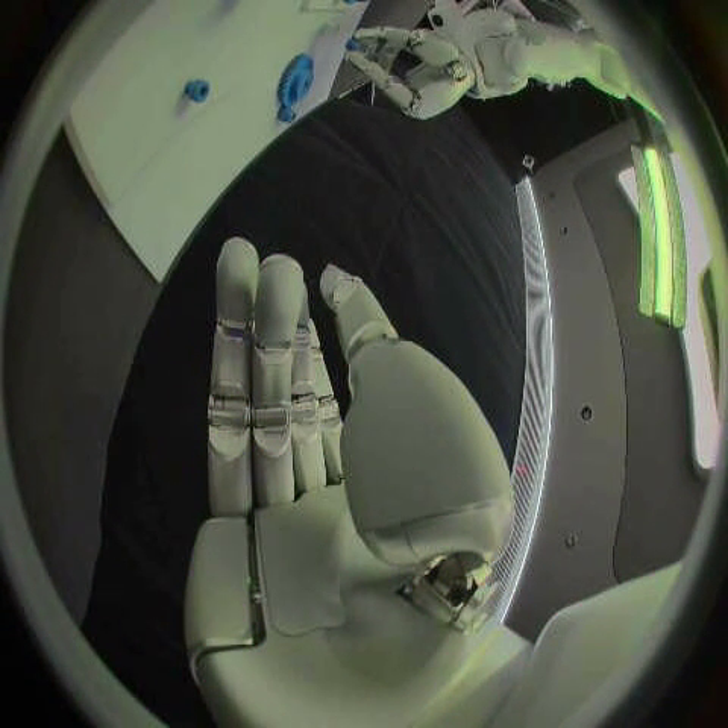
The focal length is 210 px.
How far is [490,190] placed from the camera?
4.326 ft

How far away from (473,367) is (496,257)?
2.648 feet

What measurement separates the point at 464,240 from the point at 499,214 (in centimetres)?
86.8

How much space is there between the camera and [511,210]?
159.1 cm

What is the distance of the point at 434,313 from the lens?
835 mm

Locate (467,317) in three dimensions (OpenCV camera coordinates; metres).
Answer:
(0.566, -0.188, 0.965)

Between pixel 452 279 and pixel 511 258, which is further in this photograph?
pixel 511 258

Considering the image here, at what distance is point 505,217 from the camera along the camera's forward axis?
56.85 inches

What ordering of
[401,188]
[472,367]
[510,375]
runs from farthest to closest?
[510,375] > [472,367] > [401,188]

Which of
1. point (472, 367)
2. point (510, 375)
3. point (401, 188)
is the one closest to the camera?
point (401, 188)

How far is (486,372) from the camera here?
103.9 centimetres

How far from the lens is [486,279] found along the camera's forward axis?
1.10 meters

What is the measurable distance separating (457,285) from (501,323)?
1.792ft

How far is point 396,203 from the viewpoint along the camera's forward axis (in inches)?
29.46

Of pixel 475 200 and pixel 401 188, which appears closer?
pixel 401 188

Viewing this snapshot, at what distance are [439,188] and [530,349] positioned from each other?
137.9cm

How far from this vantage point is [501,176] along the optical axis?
5.116 feet

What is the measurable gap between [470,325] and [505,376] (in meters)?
0.52

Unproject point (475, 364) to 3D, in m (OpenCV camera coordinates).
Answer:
(0.618, 0.009, 0.982)

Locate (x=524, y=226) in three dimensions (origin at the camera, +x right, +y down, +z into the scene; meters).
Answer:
(1.903, -1.260, 1.695)

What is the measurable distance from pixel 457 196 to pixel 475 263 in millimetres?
356

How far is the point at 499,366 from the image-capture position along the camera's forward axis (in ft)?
3.73

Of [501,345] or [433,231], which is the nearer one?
[433,231]
